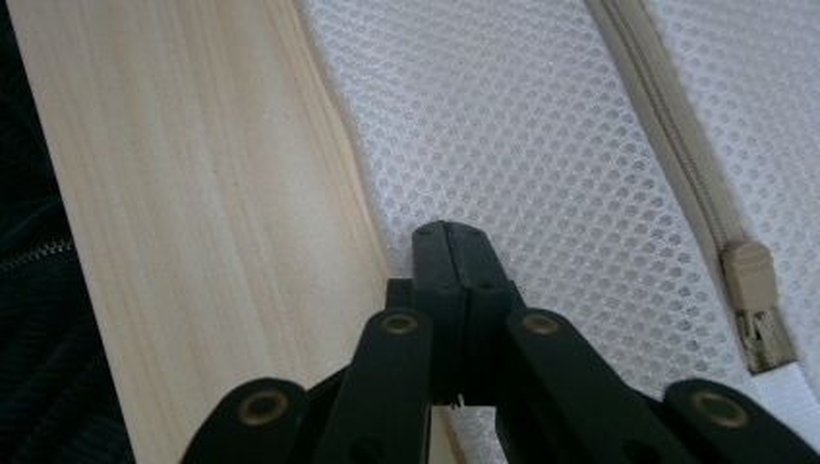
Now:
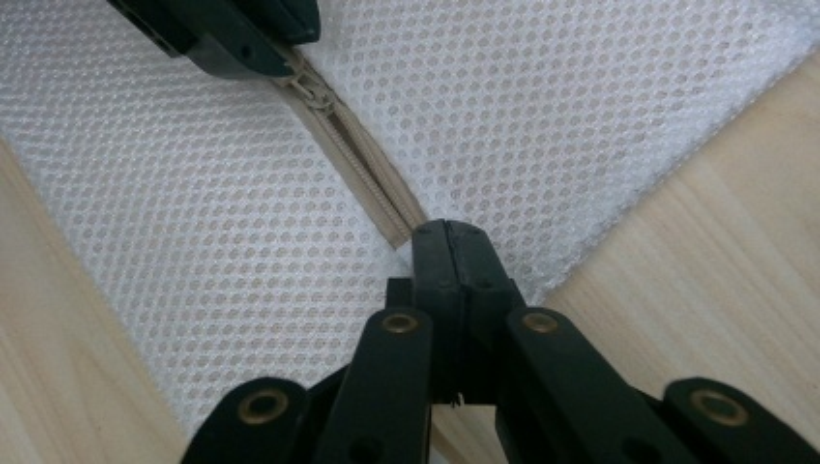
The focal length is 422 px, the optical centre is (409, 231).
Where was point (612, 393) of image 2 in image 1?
on the gripper
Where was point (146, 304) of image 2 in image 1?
hidden
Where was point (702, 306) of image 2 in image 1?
out of view
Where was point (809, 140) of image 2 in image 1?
out of view
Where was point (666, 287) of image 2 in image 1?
out of view
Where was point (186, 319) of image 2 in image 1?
hidden
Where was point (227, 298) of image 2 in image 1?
hidden
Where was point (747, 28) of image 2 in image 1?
out of view
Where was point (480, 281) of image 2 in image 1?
on the gripper
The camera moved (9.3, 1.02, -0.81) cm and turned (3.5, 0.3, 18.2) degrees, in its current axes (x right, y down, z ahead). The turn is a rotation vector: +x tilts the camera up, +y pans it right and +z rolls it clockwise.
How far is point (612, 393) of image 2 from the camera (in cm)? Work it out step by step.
Same point in image 1: it moves with the camera, so can't triangulate
Depth ≈ 5.3 cm
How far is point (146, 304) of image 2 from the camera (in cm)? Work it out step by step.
Same point in image 1: hidden, so can't triangulate
Depth ≈ 11.8 cm
